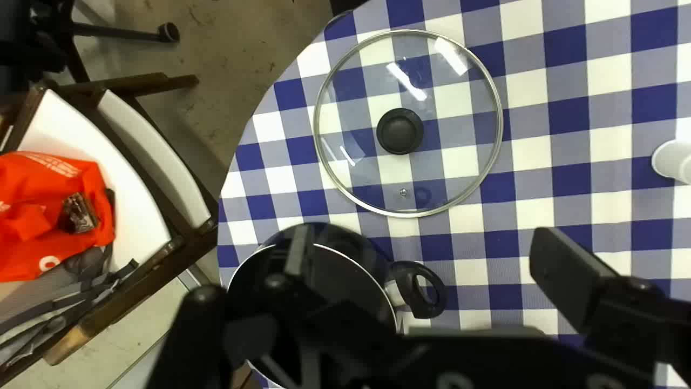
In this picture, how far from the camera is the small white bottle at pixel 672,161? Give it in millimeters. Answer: approximately 446mm
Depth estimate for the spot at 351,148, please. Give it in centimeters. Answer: approximately 57.0cm
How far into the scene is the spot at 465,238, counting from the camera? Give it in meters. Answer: approximately 0.560m
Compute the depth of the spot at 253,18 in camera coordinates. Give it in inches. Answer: approximately 52.5in
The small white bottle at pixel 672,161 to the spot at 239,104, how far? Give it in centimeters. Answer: approximately 125.1cm
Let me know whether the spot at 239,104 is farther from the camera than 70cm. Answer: yes
